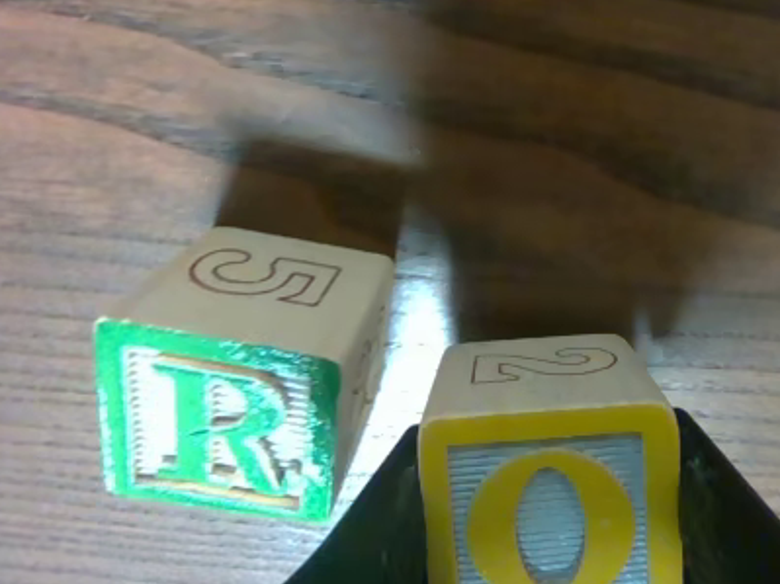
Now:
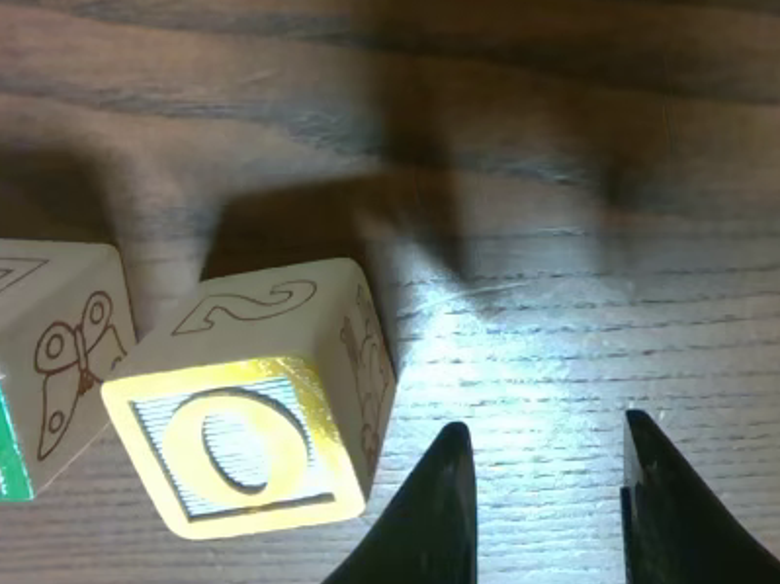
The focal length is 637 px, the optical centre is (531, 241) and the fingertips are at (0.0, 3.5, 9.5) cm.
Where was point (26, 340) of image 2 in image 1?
[354, 360]
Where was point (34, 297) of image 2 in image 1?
[357, 313]
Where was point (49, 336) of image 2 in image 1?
[361, 356]
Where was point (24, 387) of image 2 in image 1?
[346, 408]
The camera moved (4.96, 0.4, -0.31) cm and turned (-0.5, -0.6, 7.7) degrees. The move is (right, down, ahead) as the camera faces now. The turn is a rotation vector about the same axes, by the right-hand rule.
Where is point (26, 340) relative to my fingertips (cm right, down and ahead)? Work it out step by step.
Match in image 1: (354, 360)
Lens distortion: small
With the camera's turn undone = (354, 360) rotated by (0.5, 0.6, -7.7) degrees = (379, 376)
Parallax in x = 379 - 26 = 353 px
Pixels from centre = 379 - 531 = -152 px
Depth = (focal length * move right - pixels from centre * move ahead) / parallax = (637 * 4.96 - (-152) * (-0.31)) / 353 = (3159.52 - 47.12) / 353 = 3112.4 / 353 = 8.8 cm
Right of the camera = (x - centre x) * depth / focal length = (26 - 531) * 8.8 / 637 = -7.0 cm
Down from the camera = (y - centre y) * depth / focal length = (340 - 241) * 8.8 / 637 = 1.4 cm
Offset = (right, down, depth) - fingertips = (-7.0, 1.4, 8.8) - (0.0, 3.5, 9.5) = (-7.0, -2.1, -0.7) cm
Would the fingertips close on that exact spot? no
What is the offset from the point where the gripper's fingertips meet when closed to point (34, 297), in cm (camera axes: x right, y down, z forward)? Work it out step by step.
Match in image 1: (357, 313)
Lens distortion: small
With the camera's turn undone = (357, 313) rotated by (0.5, 0.6, -7.7) degrees = (375, 329)
Parallax in x = 375 - 34 = 341 px
Pixels from centre = 375 - 531 = -156 px
Depth = (focal length * move right - pixels from centre * move ahead) / parallax = (637 * 4.96 - (-156) * (-0.31)) / 341 = (3159.52 - 48.36) / 341 = 3111.16 / 341 = 9.1 cm
Right of the camera = (x - centre x) * depth / focal length = (34 - 531) * 9.1 / 637 = -7.1 cm
Down from the camera = (y - centre y) * depth / focal length = (297 - 241) * 9.1 / 637 = 0.8 cm
Offset = (right, down, depth) - fingertips = (-7.1, 0.8, 9.1) - (0.0, 3.5, 9.5) = (-7.1, -2.7, -0.4) cm
Would the fingertips close on that exact spot? no
